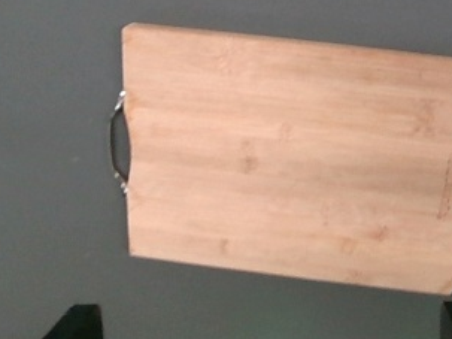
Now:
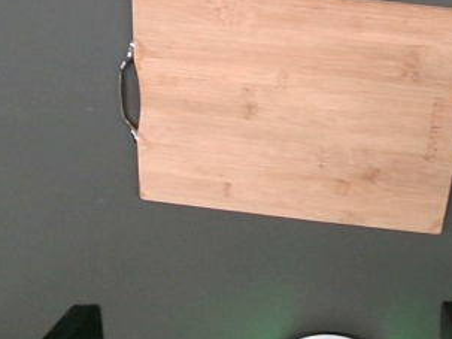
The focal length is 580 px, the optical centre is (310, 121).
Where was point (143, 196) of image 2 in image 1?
[133, 251]
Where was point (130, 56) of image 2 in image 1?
[120, 105]
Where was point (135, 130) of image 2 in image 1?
[124, 183]
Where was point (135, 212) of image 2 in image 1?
[123, 268]
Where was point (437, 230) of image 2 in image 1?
[449, 291]
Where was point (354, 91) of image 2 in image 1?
[362, 147]
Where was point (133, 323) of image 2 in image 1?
out of view
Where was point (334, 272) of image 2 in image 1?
[337, 331]
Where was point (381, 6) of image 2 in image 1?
[393, 58]
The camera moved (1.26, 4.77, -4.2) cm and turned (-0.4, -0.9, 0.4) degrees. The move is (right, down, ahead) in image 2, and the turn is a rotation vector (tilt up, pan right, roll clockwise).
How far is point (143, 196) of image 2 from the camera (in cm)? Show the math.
Same point in image 1: (133, 251)
Lens distortion: small
Corrected for the turn = (133, 251) rotated by (0.4, 0.9, -0.4) degrees = (144, 247)
Disparity in y = 247 - 196 = 51 px
Pixels from centre = 247 - 121 = 126 px
Depth = (focal length * move down - pixels from centre * move ahead) / disparity = (580 * 4.77 - 126 * (-4.2)) / 51 = (2766.6 - (-529.2)) / 51 = 3295.8 / 51 = 64.6 cm
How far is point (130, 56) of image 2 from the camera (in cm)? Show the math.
Same point in image 1: (120, 105)
Lens distortion: small
Corrected for the turn = (120, 105) rotated by (0.4, 0.9, -0.4) degrees = (130, 102)
Disparity in y = 102 - 56 = 46 px
Pixels from centre = 102 - 121 = -19 px
Depth = (focal length * move down - pixels from centre * move ahead) / disparity = (580 * 4.77 - (-19) * (-4.2)) / 46 = (2766.6 - 79.8) / 46 = 2686.8 / 46 = 58.4 cm
